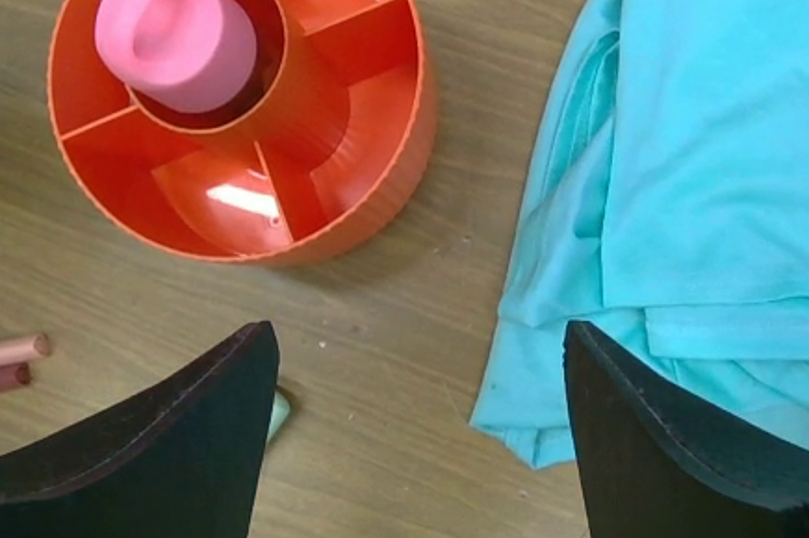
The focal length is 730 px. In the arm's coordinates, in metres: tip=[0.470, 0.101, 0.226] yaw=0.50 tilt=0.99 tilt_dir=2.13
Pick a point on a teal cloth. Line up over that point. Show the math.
Teal cloth: pixel (782, 188)
Going straight down, the gripper lands at: (475, 333)
Gap right in the picture ≈ 0.143 m
Gap up in the picture ≈ 0.063 m
Picture right, in the arm's axes = (cos(yaw), sin(yaw)) = (cos(0.50), sin(0.50)) = (0.878, 0.479)
Picture up, in the arm's axes = (-sin(yaw), cos(yaw)) = (-0.479, 0.878)
Move = gap right · picture right + gap up · picture up = 0.143 · (0.878, 0.479) + 0.063 · (-0.479, 0.878) = (0.095, 0.124) m
Target = tip + move = (0.470, 0.101) + (0.095, 0.124) = (0.565, 0.225) m
Length of the move = √(0.095² + 0.124²) = 0.156 m
Already lined up (within 0.02 m)? 0.156 ≥ 0.02, so no
